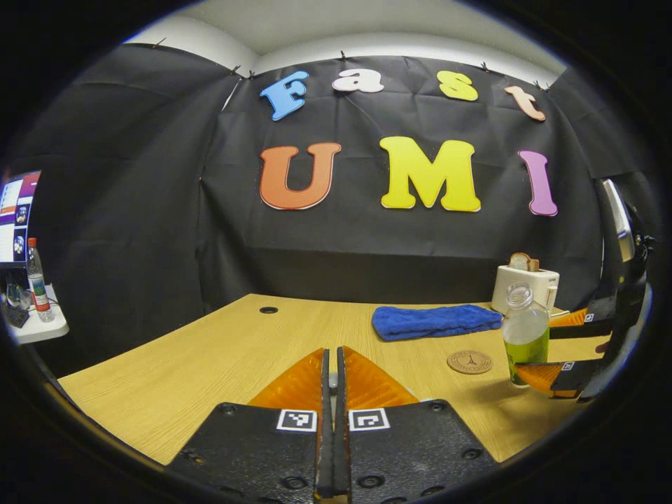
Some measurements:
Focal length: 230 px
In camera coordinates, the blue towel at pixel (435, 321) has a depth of 0.45 m.
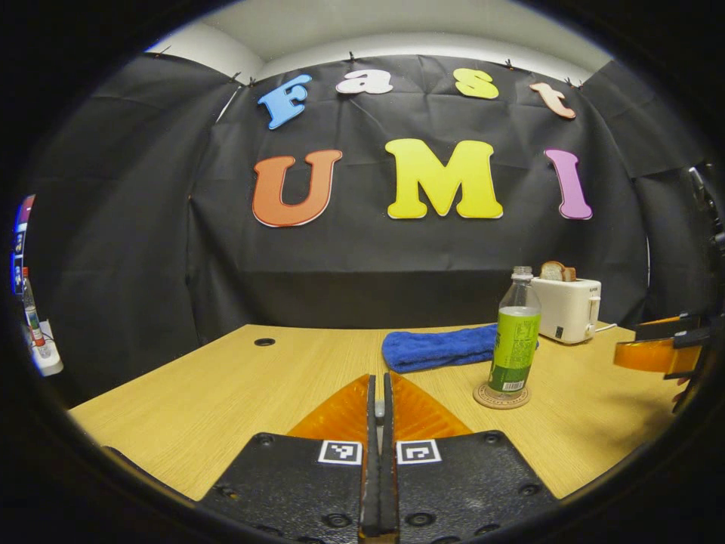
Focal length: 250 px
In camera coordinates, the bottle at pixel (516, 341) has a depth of 0.23 m.
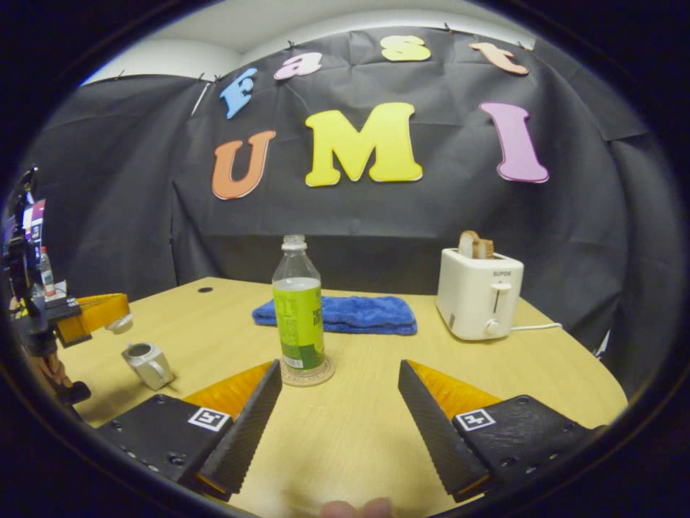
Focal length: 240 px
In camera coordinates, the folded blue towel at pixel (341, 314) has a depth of 0.45 m.
